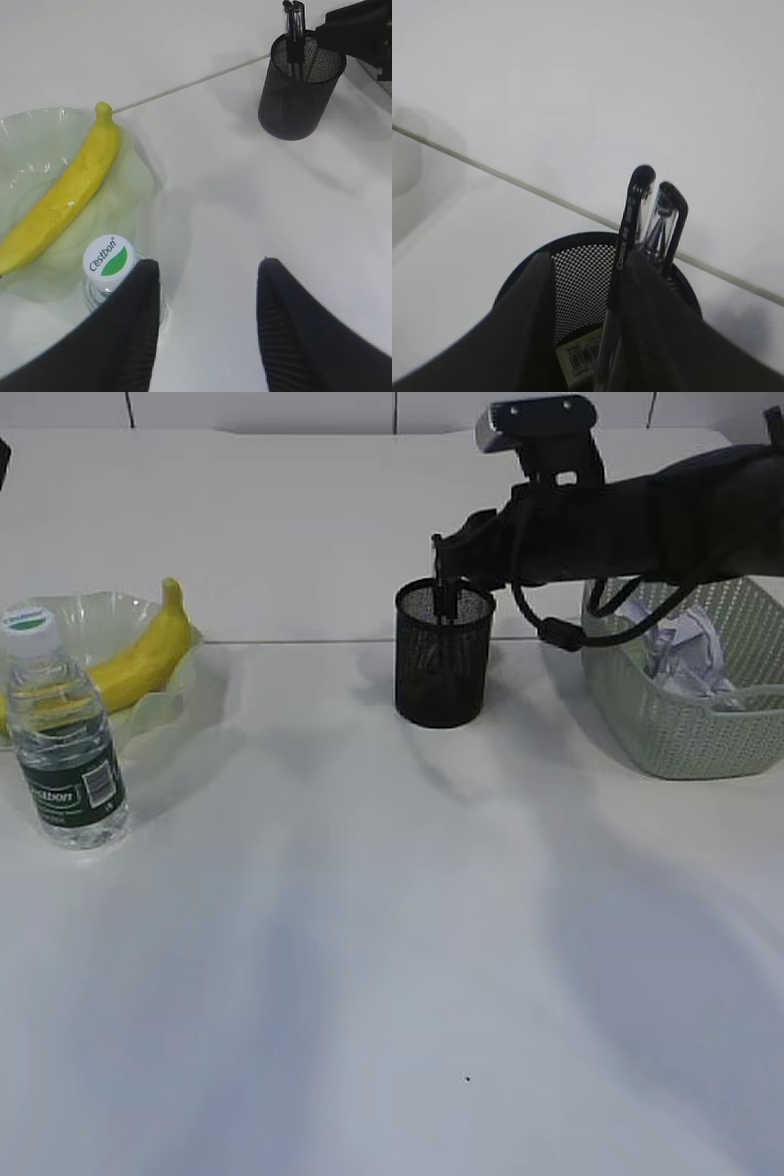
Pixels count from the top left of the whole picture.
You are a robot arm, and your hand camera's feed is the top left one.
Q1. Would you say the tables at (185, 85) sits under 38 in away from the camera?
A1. yes

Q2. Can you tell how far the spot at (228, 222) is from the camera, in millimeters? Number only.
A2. 448

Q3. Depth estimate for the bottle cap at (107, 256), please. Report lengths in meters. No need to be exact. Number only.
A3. 0.25

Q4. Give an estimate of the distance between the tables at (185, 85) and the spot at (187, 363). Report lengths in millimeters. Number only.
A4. 342

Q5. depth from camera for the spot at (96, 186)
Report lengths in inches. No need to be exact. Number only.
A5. 17

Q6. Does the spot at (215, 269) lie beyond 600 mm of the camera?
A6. no

